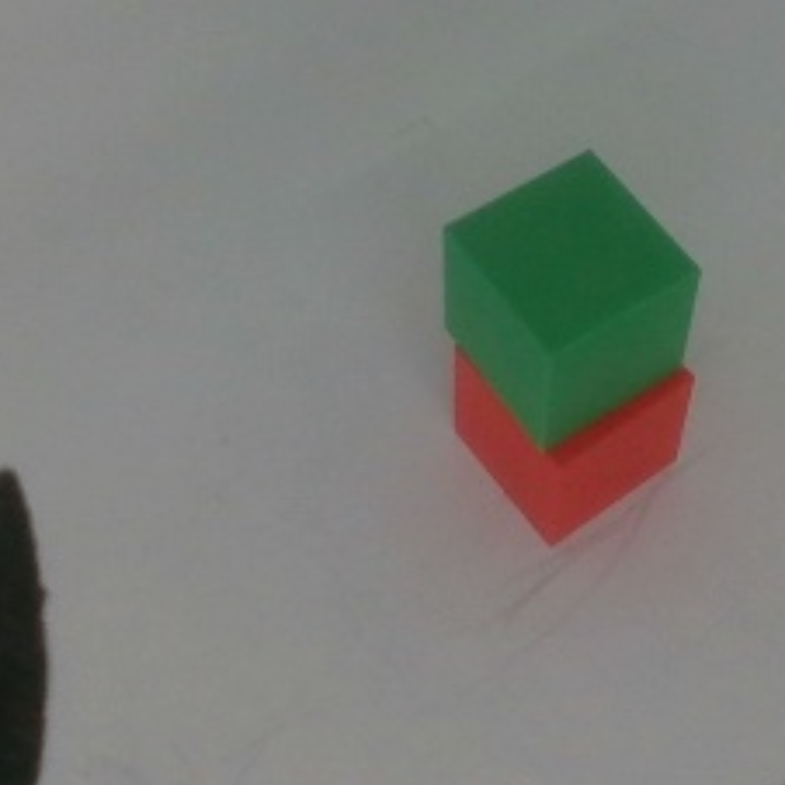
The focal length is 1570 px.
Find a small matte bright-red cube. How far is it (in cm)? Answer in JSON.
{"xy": [574, 453], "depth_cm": 43.8}
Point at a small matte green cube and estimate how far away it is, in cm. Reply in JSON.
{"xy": [574, 283], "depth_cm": 40.5}
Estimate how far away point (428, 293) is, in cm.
54.0
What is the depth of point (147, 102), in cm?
59.5
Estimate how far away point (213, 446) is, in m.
0.505
